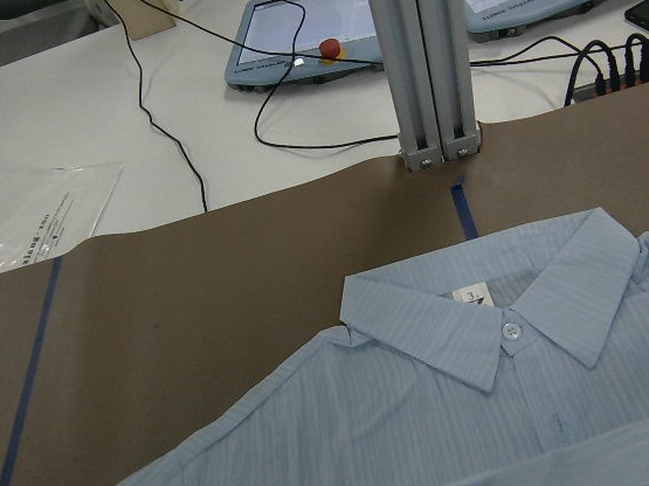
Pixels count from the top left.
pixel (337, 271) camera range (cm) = 44.9
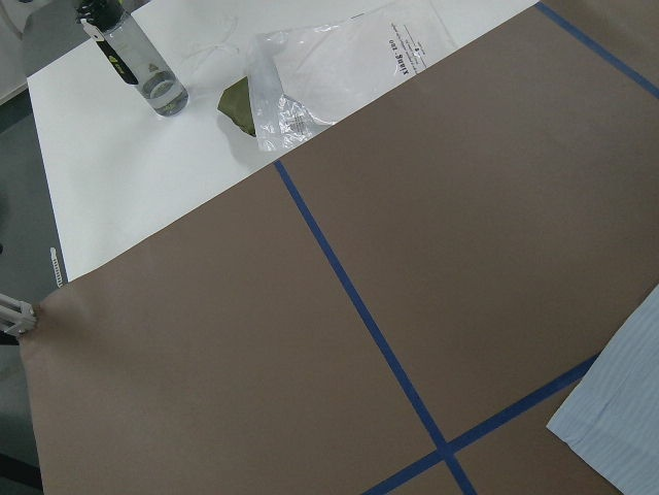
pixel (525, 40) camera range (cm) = 60.4
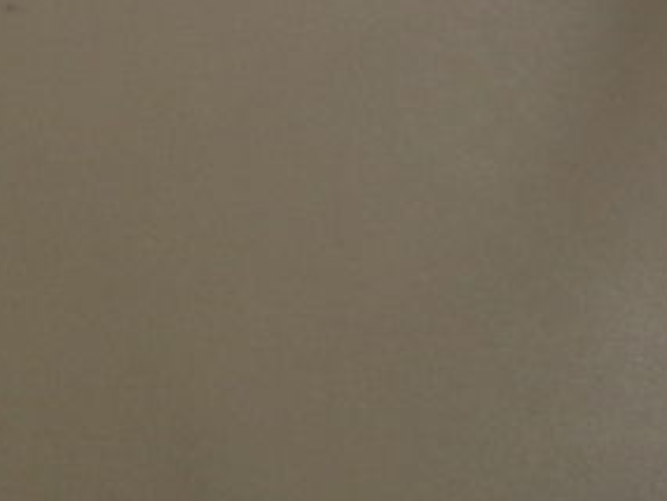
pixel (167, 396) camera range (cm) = 25.9
